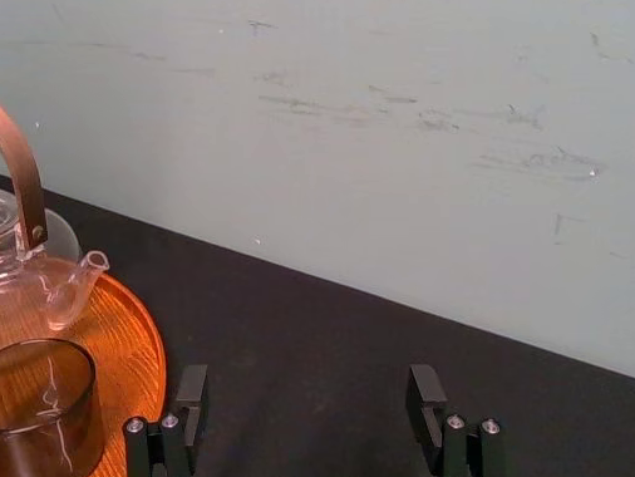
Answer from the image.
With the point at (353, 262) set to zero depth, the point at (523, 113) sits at -10.4cm.
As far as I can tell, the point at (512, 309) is 43.1cm from the camera.
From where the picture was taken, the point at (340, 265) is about 47.8cm away.
